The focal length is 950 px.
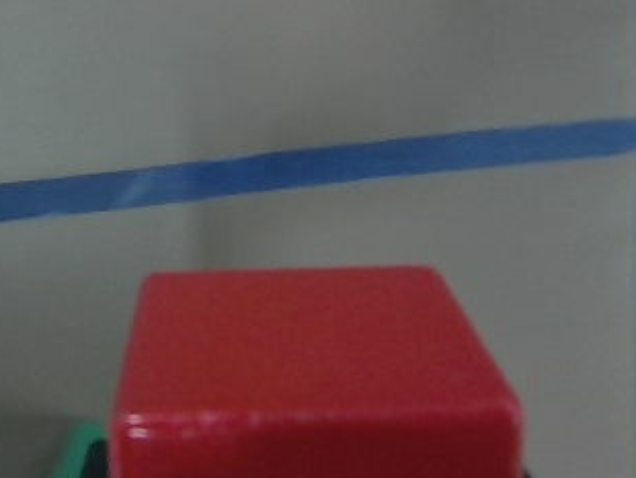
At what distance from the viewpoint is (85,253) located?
0.802 ft

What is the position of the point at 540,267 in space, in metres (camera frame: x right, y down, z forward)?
(0.059, 0.007, 0.266)

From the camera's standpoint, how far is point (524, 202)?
0.261 m

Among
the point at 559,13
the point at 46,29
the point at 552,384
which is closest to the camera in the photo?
the point at 46,29

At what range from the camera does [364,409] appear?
11.5 cm

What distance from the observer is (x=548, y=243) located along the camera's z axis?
265 mm

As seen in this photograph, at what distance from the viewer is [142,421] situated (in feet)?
0.366

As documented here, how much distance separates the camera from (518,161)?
0.847 ft

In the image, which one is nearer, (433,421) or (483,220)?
(433,421)

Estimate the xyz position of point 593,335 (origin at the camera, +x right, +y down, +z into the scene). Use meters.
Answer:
(0.075, 0.026, 0.272)

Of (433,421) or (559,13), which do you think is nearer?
(433,421)

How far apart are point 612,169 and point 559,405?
0.218 ft

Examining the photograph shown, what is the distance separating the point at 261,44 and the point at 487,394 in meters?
0.145

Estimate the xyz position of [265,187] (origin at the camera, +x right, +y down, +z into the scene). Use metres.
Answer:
(-0.014, -0.013, 0.249)

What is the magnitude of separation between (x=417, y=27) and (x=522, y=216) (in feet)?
0.191

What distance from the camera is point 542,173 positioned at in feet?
0.854

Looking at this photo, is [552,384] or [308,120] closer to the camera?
[308,120]

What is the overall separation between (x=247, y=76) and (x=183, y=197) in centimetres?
3.6

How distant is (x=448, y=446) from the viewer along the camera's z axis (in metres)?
0.115

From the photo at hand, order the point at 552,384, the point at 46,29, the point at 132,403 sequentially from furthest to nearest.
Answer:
the point at 552,384 → the point at 46,29 → the point at 132,403

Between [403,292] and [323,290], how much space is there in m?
0.012

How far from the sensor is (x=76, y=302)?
0.810ft

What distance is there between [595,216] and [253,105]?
9.7cm
